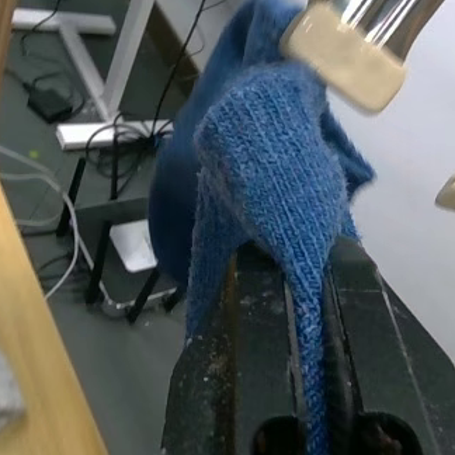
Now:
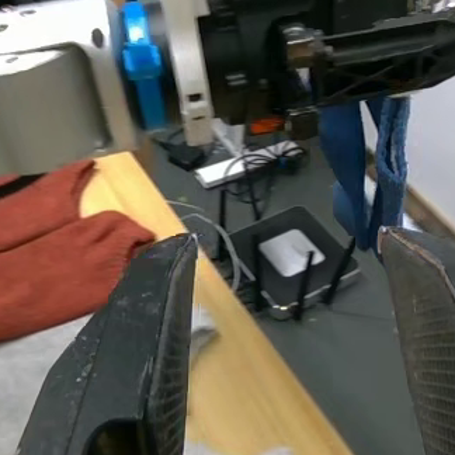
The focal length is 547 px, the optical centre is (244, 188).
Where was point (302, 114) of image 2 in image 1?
moved
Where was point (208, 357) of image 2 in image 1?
out of view
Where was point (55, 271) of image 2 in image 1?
out of view
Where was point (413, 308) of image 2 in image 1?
on the gripper
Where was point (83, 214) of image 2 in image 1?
out of view
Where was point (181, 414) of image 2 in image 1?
on the gripper
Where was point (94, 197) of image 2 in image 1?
out of view
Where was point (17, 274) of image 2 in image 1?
out of view
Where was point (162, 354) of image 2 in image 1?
on the gripper
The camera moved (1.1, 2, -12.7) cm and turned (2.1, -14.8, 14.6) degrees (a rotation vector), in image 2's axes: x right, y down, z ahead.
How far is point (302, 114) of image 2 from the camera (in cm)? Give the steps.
In image 1: it moved, so can't triangulate
Estimated depth ≈ 21.3 cm
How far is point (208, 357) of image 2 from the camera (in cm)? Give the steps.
In image 1: out of view, so can't triangulate
Estimated depth ≈ 35.4 cm
